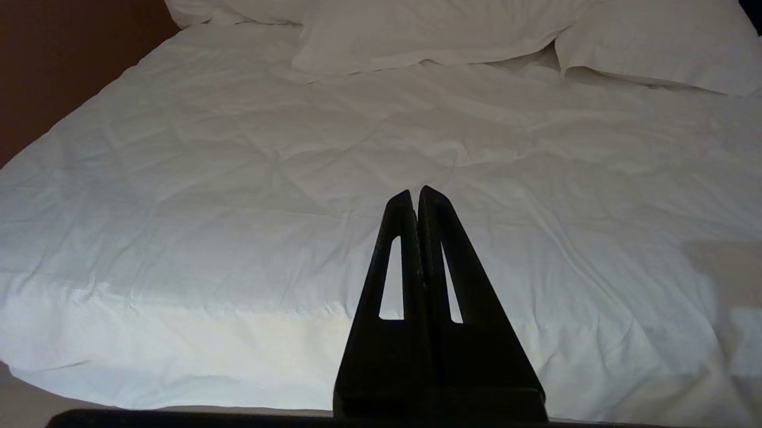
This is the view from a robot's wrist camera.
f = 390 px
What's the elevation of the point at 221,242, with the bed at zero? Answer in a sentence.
It's 0.000 m up.
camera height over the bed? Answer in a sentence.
The camera is at 0.395 m.
